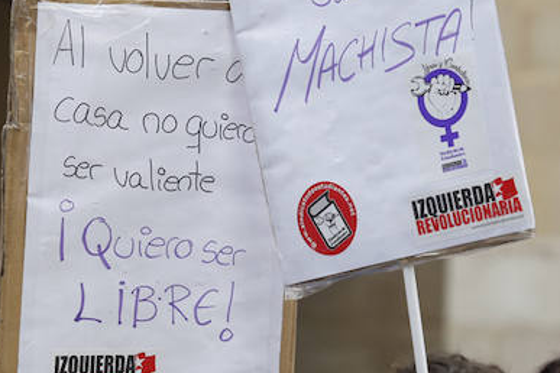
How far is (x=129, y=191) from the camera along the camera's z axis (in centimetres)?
451

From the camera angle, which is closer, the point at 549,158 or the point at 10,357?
the point at 10,357

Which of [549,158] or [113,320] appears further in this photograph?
[549,158]

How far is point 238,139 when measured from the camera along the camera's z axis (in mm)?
4534

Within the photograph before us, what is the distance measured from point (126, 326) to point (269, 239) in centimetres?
32

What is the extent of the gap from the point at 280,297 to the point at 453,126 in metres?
0.57

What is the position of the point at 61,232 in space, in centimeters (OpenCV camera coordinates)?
(-41, 9, 449)

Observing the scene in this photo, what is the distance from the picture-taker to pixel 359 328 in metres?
13.9

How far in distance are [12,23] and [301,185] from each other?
670 millimetres

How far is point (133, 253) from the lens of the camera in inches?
177

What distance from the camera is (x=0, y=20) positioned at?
51.7 feet

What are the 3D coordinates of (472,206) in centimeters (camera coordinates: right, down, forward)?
(33, 3, 416)

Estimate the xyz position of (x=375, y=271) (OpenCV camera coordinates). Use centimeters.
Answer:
(17, 15, 431)

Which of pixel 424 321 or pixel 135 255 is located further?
pixel 424 321

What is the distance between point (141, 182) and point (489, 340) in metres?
8.70

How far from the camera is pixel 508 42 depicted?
517 inches

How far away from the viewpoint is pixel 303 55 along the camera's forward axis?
4298 mm

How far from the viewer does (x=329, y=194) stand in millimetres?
4270

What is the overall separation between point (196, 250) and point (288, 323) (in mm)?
224

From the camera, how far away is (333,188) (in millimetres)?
4270

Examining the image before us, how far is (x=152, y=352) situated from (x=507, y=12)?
351 inches
